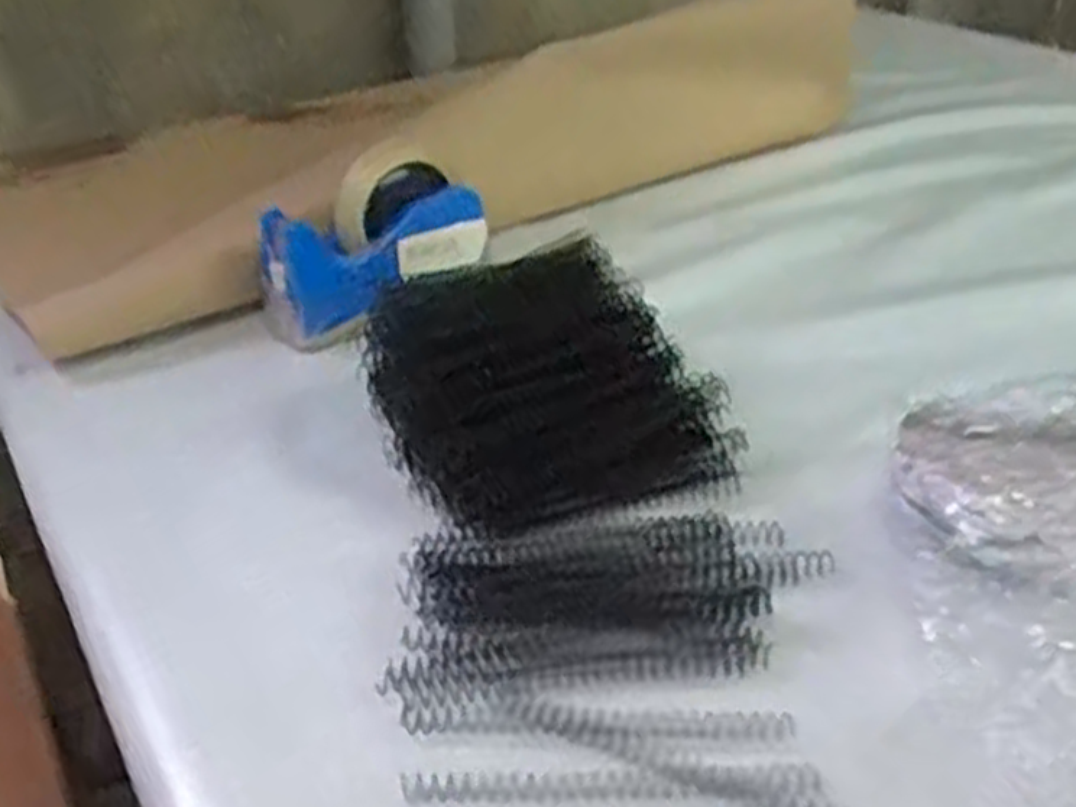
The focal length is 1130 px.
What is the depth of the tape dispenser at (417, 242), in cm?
78.2
